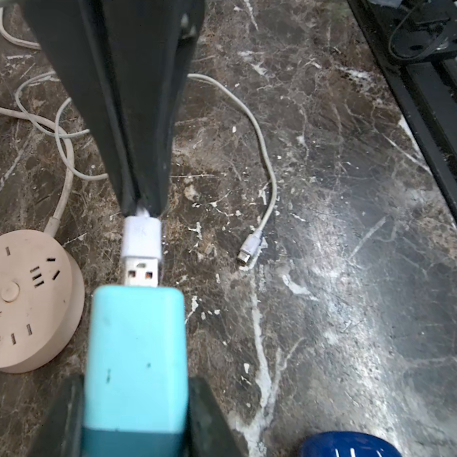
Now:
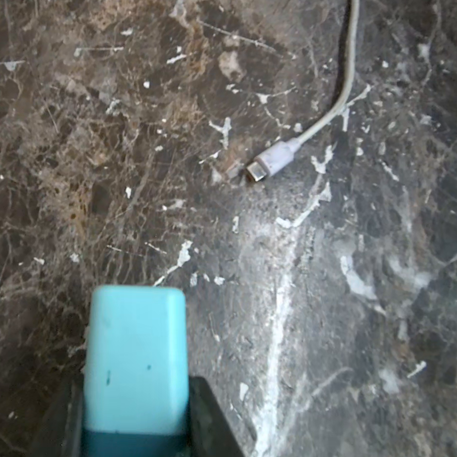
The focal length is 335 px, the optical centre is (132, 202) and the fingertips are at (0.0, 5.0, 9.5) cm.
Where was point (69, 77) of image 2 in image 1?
[110, 232]
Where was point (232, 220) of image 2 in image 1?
[215, 276]
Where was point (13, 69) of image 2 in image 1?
[83, 239]
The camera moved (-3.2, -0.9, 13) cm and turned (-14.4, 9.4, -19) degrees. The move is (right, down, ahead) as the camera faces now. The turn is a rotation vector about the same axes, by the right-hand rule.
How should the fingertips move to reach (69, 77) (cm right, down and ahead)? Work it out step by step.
Match in image 1: (110, 232)
Lens distortion: small, but non-square pixels can throw off triangulation
Depth by eye ≈ 15.8 cm
Right of the camera ≈ -3.0 cm
Down from the camera ≈ -5.5 cm
From the fingertips = (right, down, depth) − fingertips = (-3.0, -5.5, 15.8) − (0.0, 5.0, 9.5) = (-3.0, -10.5, 6.3) cm
Between the fingers? no
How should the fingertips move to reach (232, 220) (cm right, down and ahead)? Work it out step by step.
Match in image 1: (215, 276)
Lens distortion: small
Without the rotation = (215, 276) rotated by (14.4, -9.4, 19) degrees = (144, 204)
Shift in x = 144 − 232 = -88 px
Pixels from centre = 144 − 132 = 12 px
Depth = (focal length × move right − pixels from centre × move ahead) ÷ shift = (335 × (-3.2) − 12 × 13) ÷ (-88) = (-1072 − 156) ÷ (-88) = -1228 ÷ (-88) = 14.0 cm
Right of the camera = (x − centre x) × depth ÷ focal length = (232 − 132) × 14.0 ÷ 335 = 4.2 cm
Down from the camera = (y − centre y) × depth ÷ focal length = (220 − 202) × 14.0 ÷ 335 = 0.8 cm
From the fingertips = (right, down, depth) − fingertips = (4.2, 0.8, 14.0) − (0.0, 5.0, 9.5) = (4.2, -4.2, 4.5) cm
Between the fingers? no
